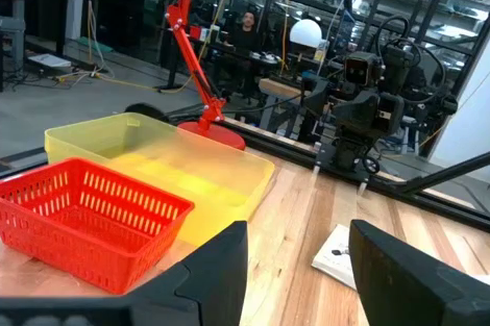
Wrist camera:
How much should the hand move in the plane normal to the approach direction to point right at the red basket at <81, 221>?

Left: 21.6 cm, down: 11.4 cm.

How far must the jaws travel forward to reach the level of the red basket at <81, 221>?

22.9 cm.

